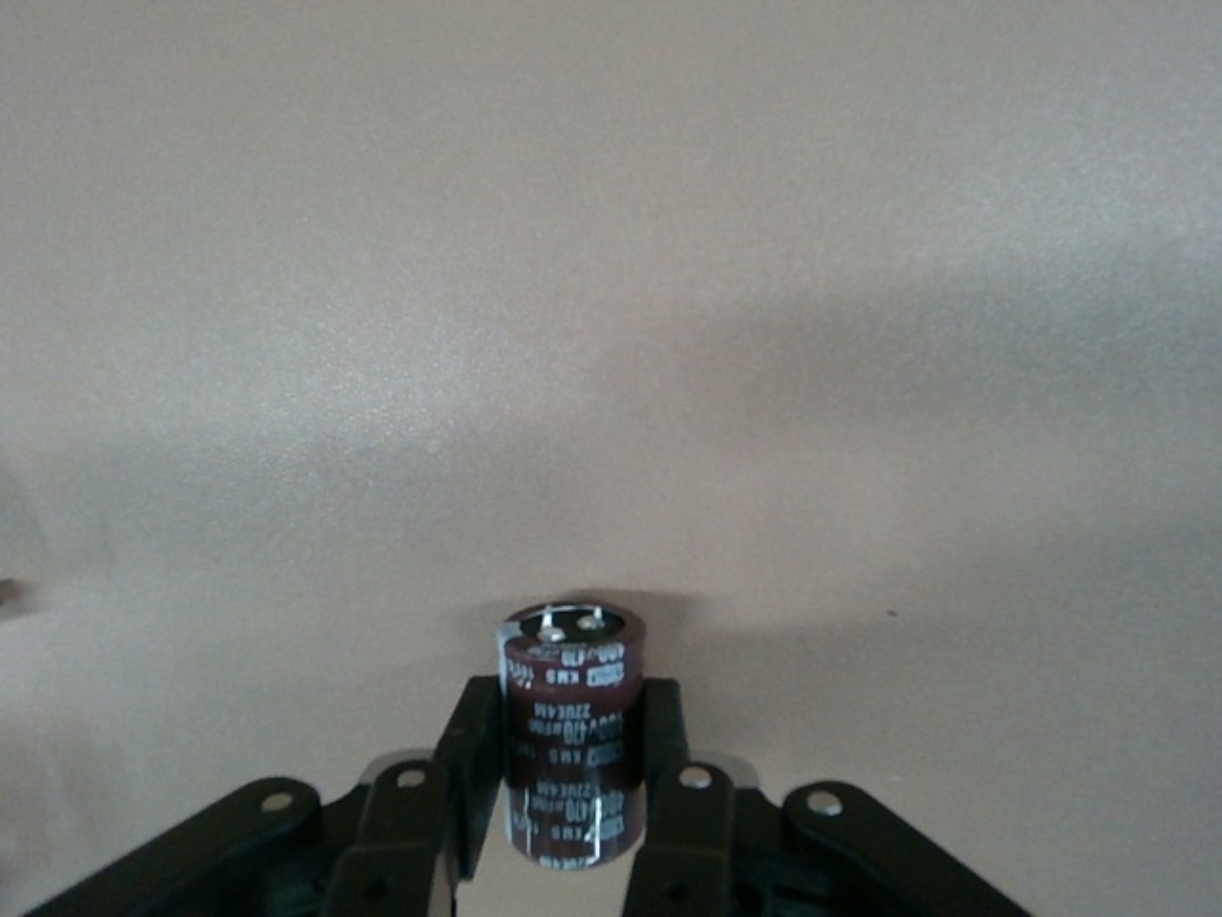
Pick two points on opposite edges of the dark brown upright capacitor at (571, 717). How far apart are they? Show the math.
Real size ≈ 5.1 cm
Endpoints: (571, 602), (571, 868)
Size in the image = 868 − 602 = 266 px
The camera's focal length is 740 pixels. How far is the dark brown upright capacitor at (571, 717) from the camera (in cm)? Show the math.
Distance = focal length × real size / size in the image = 740 × 5.1 / 266 = 14.2 cm
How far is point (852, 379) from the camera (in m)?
0.161
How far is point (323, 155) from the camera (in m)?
0.169
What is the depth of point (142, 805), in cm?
19.9
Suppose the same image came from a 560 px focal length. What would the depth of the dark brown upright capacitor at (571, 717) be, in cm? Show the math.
Distance = focal length × real size / size in the image = 560 × 5.1 / 266 = 10.7 cm
